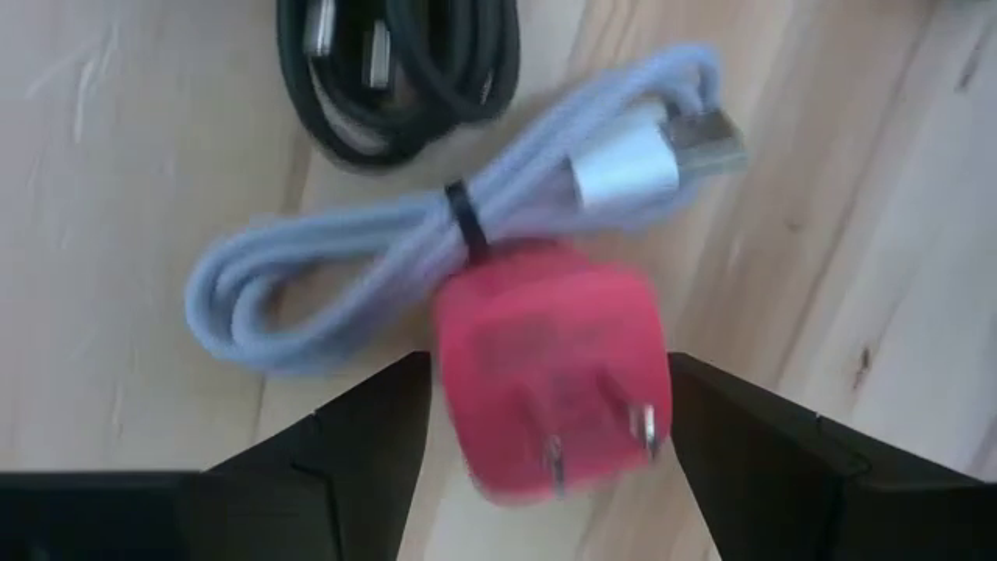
Fingertips to the plug: how far? Measure in centimetres. Roughly is fine. Digits only. 4
